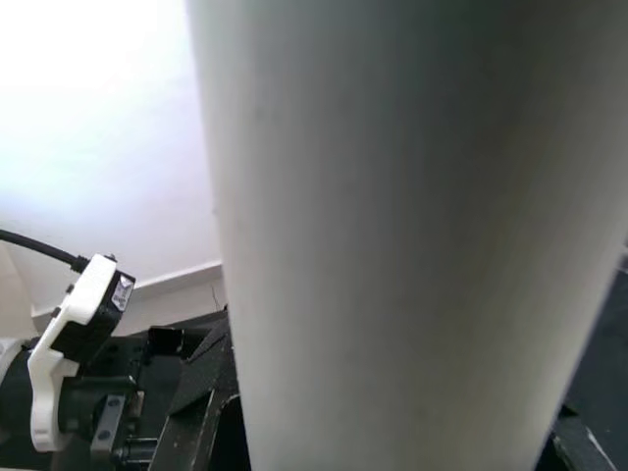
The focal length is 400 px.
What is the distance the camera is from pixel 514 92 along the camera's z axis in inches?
1.47

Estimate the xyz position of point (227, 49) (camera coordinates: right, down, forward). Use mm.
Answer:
(-9, -19, 41)

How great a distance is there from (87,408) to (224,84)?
10.19 inches

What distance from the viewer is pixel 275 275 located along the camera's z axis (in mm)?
50

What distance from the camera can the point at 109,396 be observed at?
0.241 m

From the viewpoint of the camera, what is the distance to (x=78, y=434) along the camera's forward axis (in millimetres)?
238

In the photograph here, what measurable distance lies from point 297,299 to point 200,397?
0.029m

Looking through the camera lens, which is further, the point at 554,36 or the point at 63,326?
the point at 63,326

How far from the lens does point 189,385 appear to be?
6.9 centimetres

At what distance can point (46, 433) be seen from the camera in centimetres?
22.9

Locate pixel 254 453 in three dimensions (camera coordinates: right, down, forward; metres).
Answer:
(-0.010, 0.034, 0.062)

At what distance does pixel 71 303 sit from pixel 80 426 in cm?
8.6

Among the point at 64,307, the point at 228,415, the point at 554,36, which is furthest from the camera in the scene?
the point at 64,307

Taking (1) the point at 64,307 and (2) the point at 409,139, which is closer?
(2) the point at 409,139

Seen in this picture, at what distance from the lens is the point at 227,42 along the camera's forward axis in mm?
41

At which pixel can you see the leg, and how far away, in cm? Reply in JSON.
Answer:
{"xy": [412, 225], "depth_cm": 4.3}

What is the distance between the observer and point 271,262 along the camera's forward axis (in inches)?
1.94
